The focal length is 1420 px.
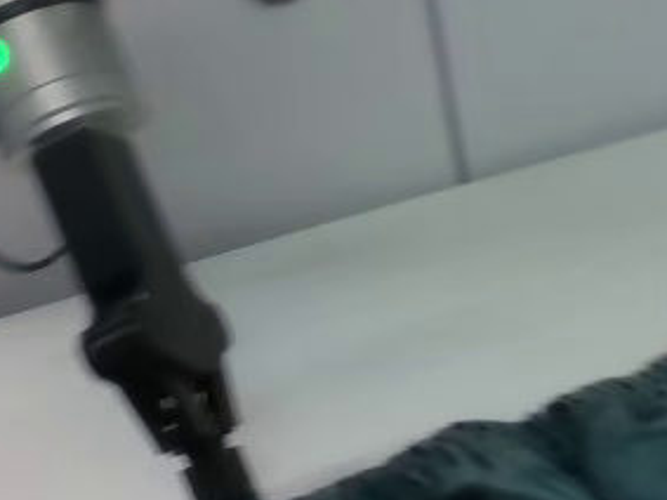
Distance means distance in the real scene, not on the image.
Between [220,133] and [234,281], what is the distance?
0.329 ft

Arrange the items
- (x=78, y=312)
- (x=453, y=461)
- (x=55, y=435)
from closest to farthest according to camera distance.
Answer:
(x=453, y=461), (x=55, y=435), (x=78, y=312)

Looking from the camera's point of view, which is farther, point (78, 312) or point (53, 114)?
point (78, 312)

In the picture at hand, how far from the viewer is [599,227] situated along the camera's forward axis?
0.78 metres

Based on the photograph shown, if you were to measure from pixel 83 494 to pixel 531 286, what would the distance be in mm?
242

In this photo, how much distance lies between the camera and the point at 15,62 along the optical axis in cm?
51.0

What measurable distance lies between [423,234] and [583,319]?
184 mm

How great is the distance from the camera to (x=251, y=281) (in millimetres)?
821

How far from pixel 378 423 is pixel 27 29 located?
0.22 metres

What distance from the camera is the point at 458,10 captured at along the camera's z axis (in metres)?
0.88

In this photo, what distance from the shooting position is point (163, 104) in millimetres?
858

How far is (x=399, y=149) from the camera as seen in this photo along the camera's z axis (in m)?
0.90

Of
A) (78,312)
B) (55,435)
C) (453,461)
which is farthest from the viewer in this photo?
(78,312)

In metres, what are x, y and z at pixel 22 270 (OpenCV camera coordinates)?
(-0.185, 0.011, 0.872)

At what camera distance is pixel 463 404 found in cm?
60.6

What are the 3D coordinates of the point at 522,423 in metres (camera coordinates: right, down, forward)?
(0.069, 0.064, 0.524)

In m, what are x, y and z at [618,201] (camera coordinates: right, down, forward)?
(0.163, -0.027, 0.807)

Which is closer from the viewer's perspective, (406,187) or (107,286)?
(107,286)

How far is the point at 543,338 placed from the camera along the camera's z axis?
653 mm

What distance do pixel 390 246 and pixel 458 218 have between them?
0.159 ft

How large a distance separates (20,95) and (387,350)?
9.50 inches

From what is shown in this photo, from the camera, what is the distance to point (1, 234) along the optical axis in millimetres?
865

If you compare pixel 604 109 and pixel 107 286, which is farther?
pixel 604 109
